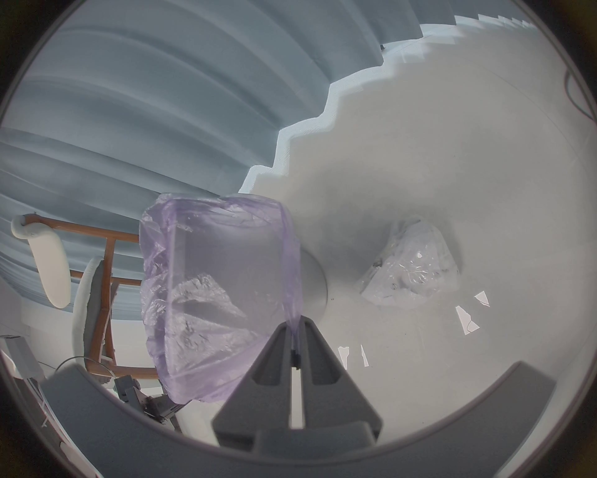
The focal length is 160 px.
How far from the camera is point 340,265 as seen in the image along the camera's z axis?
0.897 feet

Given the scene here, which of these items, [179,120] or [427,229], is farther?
[179,120]

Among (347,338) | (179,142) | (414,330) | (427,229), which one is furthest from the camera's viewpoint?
(179,142)

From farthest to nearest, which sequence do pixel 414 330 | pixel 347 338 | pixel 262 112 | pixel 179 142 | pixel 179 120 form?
pixel 262 112 → pixel 179 142 → pixel 179 120 → pixel 347 338 → pixel 414 330

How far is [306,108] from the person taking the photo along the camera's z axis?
0.339m

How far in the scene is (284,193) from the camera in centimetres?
40.9

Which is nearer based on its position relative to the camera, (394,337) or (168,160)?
(394,337)

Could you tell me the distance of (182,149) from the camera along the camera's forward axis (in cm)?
34.9

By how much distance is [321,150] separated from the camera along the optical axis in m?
0.354

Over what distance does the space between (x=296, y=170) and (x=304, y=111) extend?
0.535 ft

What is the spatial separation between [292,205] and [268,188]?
0.130 meters

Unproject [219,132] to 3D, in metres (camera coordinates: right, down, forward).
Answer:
(-0.175, -0.242, 0.302)

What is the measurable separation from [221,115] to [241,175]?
0.218 m

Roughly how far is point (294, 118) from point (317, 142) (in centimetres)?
11.5

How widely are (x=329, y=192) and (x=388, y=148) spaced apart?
14.2 cm

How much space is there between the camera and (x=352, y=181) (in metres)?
0.288

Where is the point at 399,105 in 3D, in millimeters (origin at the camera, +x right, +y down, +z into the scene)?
(212, -278, 237)

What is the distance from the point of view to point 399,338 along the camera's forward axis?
187 mm

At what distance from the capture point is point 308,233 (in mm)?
334

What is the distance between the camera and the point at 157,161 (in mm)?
322

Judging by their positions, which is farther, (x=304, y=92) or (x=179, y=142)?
(x=179, y=142)

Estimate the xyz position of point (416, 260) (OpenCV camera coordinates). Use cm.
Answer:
(13.1, 2.2, 15.1)

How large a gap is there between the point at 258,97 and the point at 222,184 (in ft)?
0.910
